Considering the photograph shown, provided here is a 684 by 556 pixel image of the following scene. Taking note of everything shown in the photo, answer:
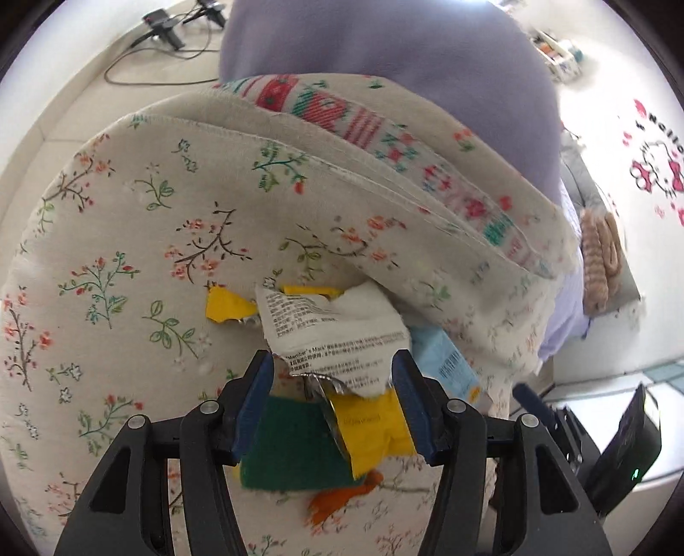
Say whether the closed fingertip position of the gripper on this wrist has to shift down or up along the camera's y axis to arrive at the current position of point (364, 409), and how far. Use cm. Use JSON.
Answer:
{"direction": "down", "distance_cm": 2.7}

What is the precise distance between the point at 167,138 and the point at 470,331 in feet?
0.778

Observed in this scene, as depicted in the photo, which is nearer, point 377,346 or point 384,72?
point 384,72

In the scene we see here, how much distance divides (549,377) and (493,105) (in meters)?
1.858

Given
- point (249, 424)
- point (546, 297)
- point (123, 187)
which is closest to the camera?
point (249, 424)

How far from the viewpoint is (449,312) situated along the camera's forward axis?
0.544 feet

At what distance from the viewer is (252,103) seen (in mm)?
93

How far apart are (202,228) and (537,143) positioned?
0.194 metres

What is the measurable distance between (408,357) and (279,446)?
7.7cm

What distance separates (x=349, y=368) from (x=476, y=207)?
102 mm

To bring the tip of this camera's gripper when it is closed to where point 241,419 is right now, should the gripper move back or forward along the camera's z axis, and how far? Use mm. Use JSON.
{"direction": "back", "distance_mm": 58}

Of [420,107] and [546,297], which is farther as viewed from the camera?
[546,297]

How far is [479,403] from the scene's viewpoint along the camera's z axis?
0.183 metres

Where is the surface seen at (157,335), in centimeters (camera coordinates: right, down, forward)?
(-9.2, 2.5, 11.3)

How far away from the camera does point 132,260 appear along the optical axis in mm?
111

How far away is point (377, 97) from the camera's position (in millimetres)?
89

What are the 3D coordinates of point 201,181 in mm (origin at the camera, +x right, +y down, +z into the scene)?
(-72, -59, 122)

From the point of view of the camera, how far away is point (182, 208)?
12.8cm

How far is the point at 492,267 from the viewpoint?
0.459ft

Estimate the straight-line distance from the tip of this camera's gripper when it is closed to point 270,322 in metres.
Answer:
0.037

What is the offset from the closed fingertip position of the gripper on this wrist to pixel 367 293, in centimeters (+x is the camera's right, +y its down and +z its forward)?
(2.0, -3.2, 2.4)

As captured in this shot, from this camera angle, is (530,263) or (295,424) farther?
(530,263)

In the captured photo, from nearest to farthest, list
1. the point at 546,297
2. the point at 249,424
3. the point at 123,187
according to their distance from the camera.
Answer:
the point at 249,424, the point at 123,187, the point at 546,297

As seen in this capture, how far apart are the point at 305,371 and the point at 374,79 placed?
13.2 cm

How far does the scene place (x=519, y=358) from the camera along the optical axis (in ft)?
0.780

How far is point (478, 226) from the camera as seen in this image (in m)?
0.122

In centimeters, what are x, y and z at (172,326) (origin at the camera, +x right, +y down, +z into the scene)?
(-8.5, 2.0, 11.9)
